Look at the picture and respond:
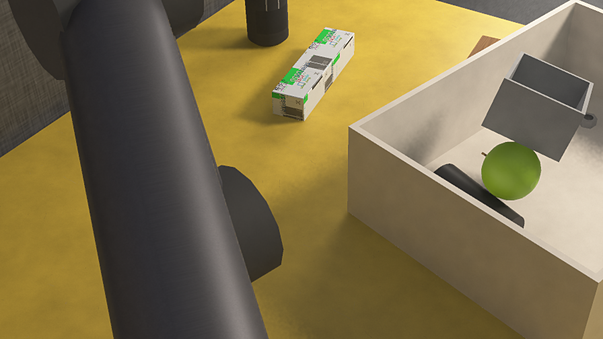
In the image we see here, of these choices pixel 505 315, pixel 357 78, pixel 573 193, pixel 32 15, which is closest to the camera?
pixel 32 15

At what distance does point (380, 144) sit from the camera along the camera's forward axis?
84.7 centimetres

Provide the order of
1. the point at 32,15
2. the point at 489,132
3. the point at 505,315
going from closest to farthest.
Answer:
the point at 32,15 < the point at 505,315 < the point at 489,132

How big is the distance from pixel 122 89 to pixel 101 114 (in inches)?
0.70

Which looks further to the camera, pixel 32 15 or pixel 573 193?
pixel 573 193

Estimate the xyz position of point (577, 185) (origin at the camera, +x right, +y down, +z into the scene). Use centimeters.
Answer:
(32.0, 1.8, 96.8)

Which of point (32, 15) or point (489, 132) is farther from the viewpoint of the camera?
point (489, 132)

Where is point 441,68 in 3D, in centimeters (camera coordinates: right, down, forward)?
(19.6, -14.2, 117.3)

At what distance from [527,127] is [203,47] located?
550 mm

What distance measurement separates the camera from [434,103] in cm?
95.1

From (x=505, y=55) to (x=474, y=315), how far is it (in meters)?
0.34

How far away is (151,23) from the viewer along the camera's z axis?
19.51 inches

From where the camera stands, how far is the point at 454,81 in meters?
0.96

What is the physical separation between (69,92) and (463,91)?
23.37 inches

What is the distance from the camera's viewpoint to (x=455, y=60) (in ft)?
3.90

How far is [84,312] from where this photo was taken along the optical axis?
2.767 feet

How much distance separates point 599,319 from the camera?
0.75 metres

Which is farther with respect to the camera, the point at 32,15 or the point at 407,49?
the point at 407,49

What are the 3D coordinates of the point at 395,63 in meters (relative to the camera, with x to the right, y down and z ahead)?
(0.133, -0.150, 1.185)

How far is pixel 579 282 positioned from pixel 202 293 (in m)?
0.44

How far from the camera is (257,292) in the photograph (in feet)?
2.82

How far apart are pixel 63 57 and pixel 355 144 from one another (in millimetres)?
429

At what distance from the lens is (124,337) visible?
380 millimetres
